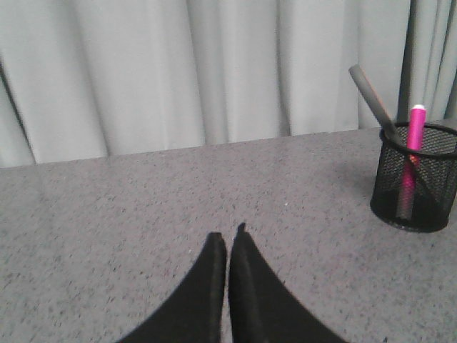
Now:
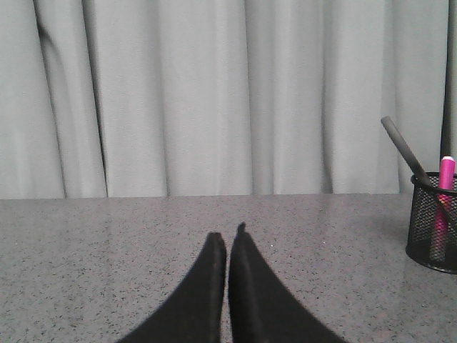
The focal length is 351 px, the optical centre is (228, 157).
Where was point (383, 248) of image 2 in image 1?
[347, 205]
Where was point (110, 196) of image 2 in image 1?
[38, 162]
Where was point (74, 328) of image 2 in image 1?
out of view
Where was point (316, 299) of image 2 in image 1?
hidden
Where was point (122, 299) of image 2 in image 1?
[60, 316]
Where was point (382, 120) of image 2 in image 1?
[350, 70]
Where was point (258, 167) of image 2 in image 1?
[209, 113]
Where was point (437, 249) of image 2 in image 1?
[404, 209]
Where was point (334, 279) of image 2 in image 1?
[300, 254]
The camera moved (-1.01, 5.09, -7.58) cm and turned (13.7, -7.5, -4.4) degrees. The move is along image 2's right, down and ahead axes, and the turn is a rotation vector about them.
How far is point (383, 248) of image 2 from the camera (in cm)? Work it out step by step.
Same point in image 1: (347, 205)
Lens distortion: small
Corrected for the turn = (347, 205) rotated by (-13.7, 7.5, 4.4) degrees = (404, 313)
Disparity in y = 313 − 248 = 65 px
Pixels from centre = 313 − 157 = 156 px
Depth = (focal length × move down − pixels from centre × move ahead) / disparity = (351 × 5.09 − 156 × (-7.58)) / 65 = (1786.59 − (-1182.48)) / 65 = 2969.07 / 65 = 45.7 cm
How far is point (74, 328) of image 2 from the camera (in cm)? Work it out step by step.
Same point in image 1: out of view, so can't triangulate
Depth ≈ 30.8 cm
